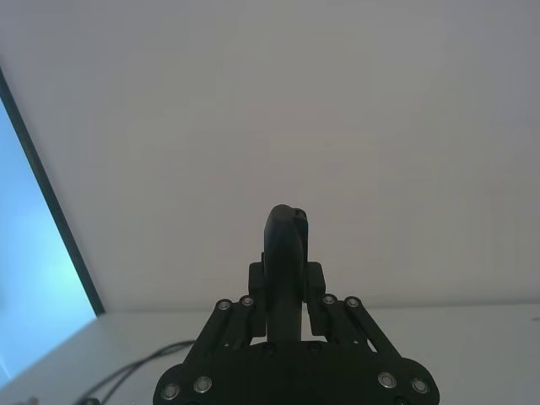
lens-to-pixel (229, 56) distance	21.4 inches.
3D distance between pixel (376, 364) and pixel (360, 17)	18.9 inches.
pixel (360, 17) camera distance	18.1 inches.
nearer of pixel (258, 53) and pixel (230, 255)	Pixel (258, 53).
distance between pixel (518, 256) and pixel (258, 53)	19.7 inches.
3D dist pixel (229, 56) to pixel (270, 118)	4.8 inches.
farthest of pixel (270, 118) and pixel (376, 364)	Pixel (270, 118).
